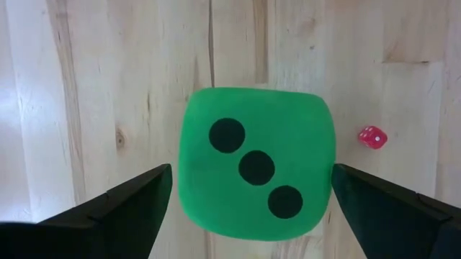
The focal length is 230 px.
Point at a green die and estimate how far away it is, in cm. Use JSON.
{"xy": [256, 144], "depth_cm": 11.0}
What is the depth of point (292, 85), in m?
0.184
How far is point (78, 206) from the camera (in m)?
0.065
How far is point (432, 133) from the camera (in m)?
0.180
